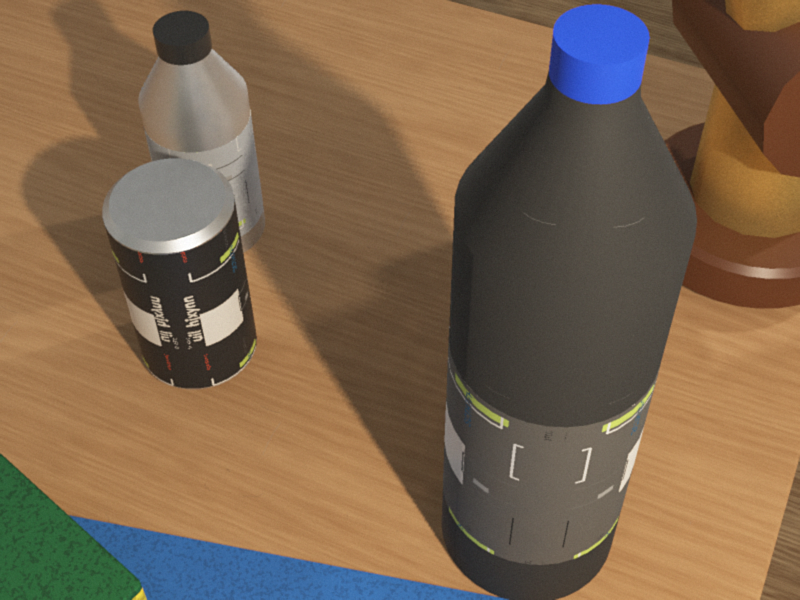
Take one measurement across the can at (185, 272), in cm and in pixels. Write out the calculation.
Actual span ~ 6.3 cm
Edges: (124, 290), (243, 256)
Span in the image = sqrt((243 - 124)**2 + (290 - 256)**2) = 124 px
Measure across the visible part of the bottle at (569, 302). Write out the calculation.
Actual span ~ 8.4 cm
Edges: (451, 297), (675, 307)
Span in the image = sqrt((675 - 451)**2 + (307 - 297)**2) = 224 px
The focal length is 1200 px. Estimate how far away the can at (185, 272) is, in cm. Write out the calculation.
Depth = focal length * actual span / span in the image = 1200 * 6.3 / 124 = 61.0 cm
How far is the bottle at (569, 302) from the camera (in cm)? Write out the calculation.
Depth = focal length * actual span / span in the image = 1200 * 8.4 / 224 = 45.0 cm
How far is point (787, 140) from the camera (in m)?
0.605
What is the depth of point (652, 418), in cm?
65.8
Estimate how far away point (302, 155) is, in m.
0.793
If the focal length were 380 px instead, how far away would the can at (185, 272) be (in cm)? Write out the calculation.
Depth = focal length * actual span / span in the image = 380 * 6.3 / 124 = 19.3 cm
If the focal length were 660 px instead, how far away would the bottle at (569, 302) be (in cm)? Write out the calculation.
Depth = focal length * actual span / span in the image = 660 * 8.4 / 224 = 24.8 cm
